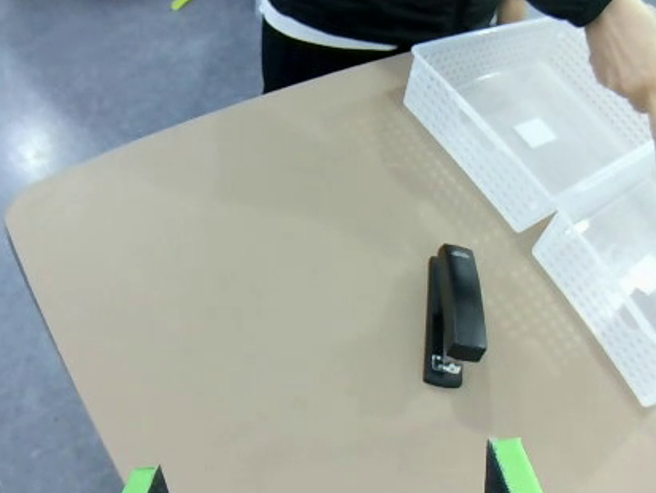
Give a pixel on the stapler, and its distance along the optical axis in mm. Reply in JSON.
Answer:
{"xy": [456, 315], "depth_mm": 432}

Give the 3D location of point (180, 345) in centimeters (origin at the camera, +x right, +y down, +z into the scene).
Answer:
(-11.4, 7.6, 43.1)

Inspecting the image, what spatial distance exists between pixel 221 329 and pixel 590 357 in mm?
342

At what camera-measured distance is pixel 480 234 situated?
552 mm

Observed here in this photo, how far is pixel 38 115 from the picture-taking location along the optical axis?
1.66 meters

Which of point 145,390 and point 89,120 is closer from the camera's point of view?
point 145,390

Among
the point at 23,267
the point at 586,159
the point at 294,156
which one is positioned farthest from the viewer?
the point at 586,159

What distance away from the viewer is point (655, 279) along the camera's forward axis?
57.5cm

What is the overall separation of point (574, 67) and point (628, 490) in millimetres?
530

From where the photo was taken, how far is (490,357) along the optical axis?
0.48 meters

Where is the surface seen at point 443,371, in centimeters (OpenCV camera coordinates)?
(9.5, 10.0, 45.5)

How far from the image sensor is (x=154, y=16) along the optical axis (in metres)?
2.01

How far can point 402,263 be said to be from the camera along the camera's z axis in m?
0.51

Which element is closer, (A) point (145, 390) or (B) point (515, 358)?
(A) point (145, 390)

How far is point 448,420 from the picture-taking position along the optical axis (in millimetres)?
443

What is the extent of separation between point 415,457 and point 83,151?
150.4 centimetres

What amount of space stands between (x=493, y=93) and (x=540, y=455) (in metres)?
0.43

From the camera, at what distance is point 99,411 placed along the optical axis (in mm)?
390
